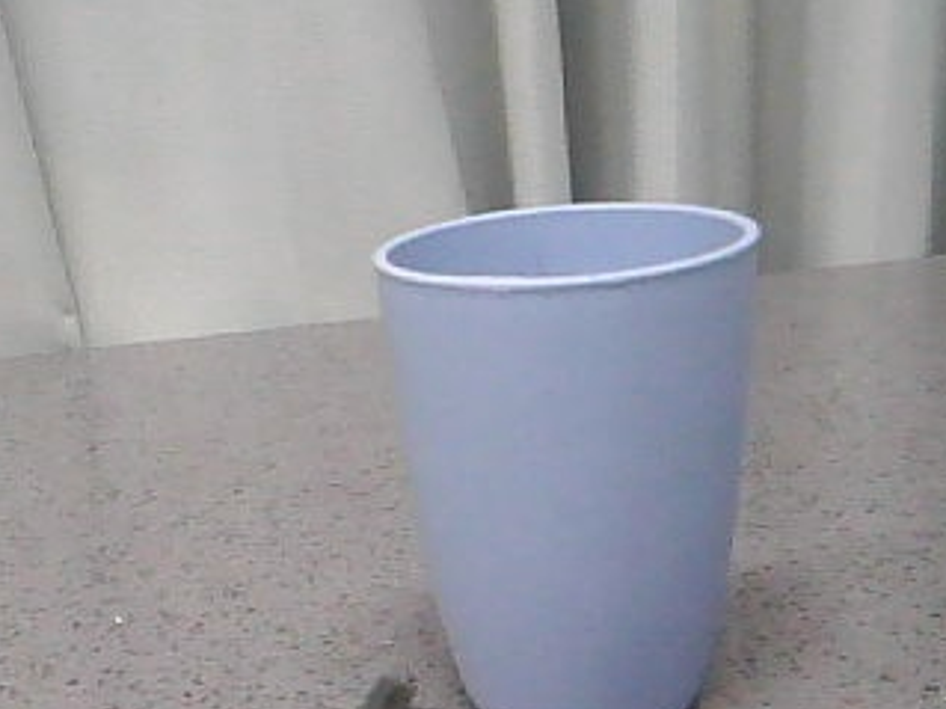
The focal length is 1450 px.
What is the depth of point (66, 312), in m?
0.683
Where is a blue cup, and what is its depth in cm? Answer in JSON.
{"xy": [567, 342], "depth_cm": 26.7}
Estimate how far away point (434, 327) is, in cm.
27.8
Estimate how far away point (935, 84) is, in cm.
69.5
